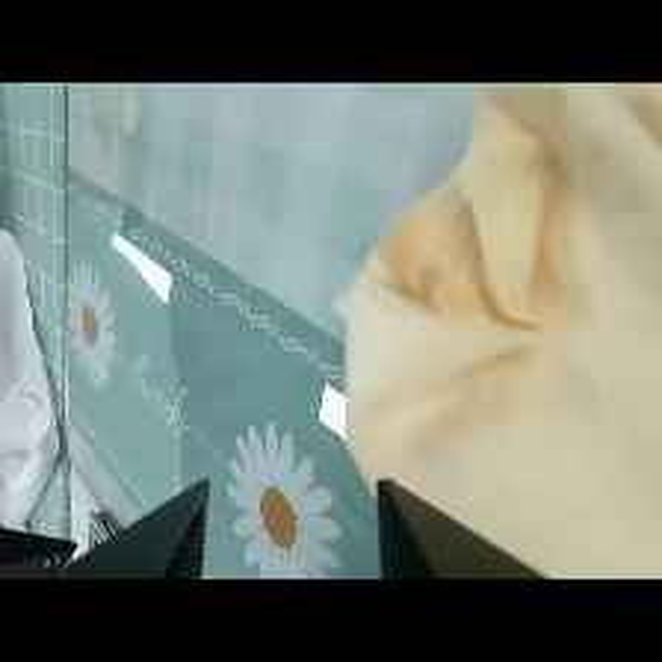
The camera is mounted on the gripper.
The camera depth at the point at (x=338, y=518) is 15.3 inches.
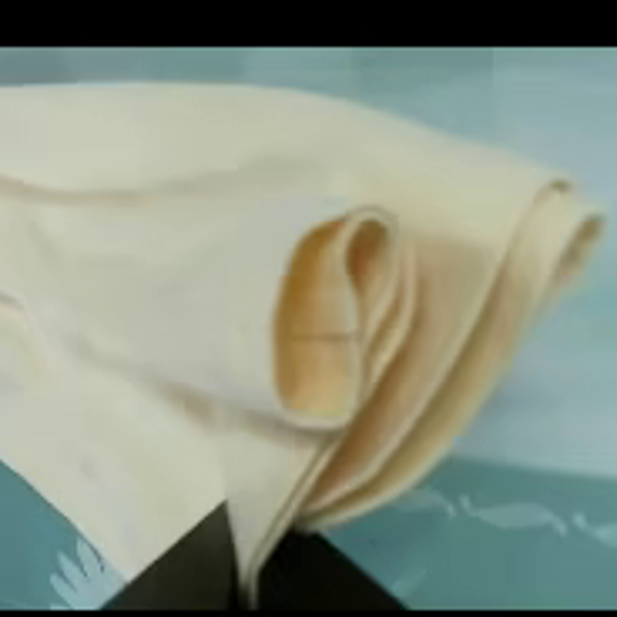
The camera depth at the point at (x=370, y=82) is 9.5 inches.
